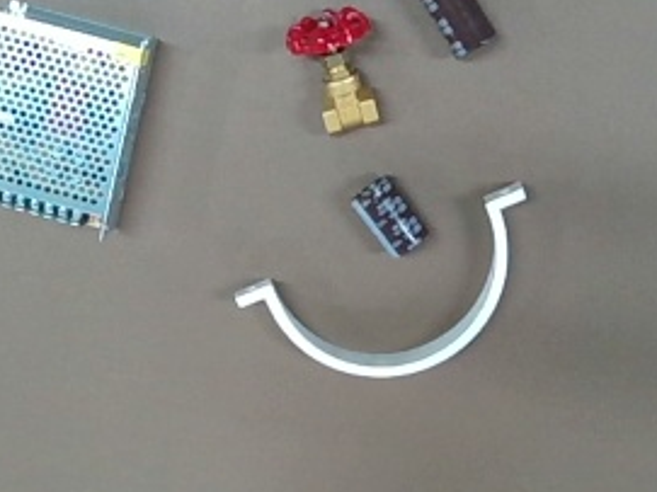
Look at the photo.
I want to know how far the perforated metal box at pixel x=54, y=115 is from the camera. 589 mm
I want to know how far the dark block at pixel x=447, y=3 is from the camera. 567 mm
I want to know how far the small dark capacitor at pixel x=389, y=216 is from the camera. 598 mm
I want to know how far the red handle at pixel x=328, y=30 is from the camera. 561 mm
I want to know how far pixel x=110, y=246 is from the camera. 636 mm
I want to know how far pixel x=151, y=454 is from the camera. 669 mm
